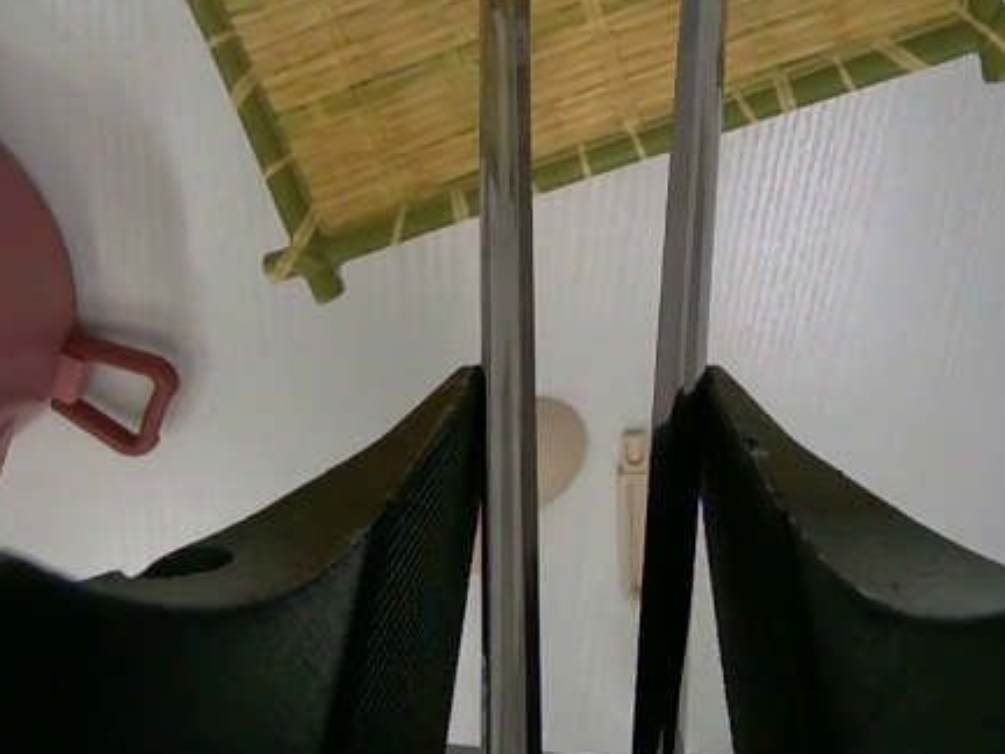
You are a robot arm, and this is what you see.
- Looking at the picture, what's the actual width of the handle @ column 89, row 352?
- 3.4 centimetres
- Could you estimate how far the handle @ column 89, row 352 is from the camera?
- 29.1 centimetres
